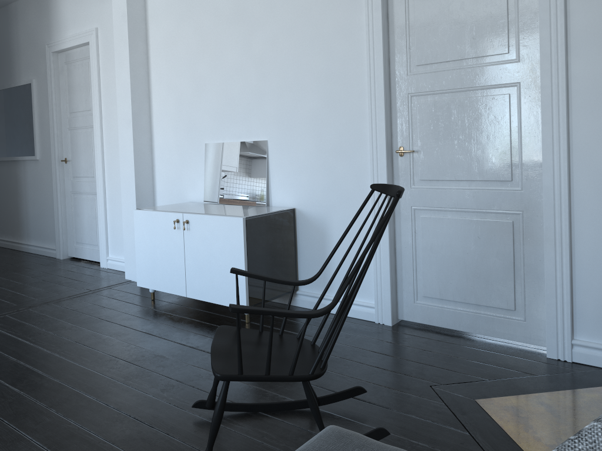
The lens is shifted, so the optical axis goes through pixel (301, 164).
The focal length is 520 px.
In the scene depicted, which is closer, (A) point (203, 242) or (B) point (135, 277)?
(A) point (203, 242)

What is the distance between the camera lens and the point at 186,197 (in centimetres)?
457

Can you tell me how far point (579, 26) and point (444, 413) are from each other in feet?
6.52

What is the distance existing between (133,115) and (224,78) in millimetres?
1048

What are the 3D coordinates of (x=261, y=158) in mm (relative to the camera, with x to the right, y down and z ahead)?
(-304, -43, 3972)

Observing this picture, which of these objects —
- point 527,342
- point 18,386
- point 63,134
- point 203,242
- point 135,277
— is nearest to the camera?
point 18,386

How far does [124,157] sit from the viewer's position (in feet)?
15.6

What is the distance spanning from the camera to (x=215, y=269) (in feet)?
11.7

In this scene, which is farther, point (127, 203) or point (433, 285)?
point (127, 203)

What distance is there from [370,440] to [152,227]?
10.0 feet

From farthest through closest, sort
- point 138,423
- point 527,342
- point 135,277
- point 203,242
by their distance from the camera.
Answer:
point 135,277 > point 203,242 > point 527,342 > point 138,423

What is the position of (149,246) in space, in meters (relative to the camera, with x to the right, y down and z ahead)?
(-1.17, 0.64, 4.00)

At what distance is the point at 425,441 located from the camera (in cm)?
203

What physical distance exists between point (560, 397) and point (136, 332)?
250 cm

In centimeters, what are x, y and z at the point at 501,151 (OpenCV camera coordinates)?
(114, -7, 295)

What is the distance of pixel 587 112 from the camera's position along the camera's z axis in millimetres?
2628

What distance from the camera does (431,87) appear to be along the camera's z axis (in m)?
3.18

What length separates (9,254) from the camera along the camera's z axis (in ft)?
20.7

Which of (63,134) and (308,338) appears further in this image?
(63,134)

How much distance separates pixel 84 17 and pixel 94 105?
3.14ft

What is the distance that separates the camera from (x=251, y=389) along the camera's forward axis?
8.30 feet

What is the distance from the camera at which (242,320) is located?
3548 millimetres

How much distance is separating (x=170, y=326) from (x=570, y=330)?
2.42 m
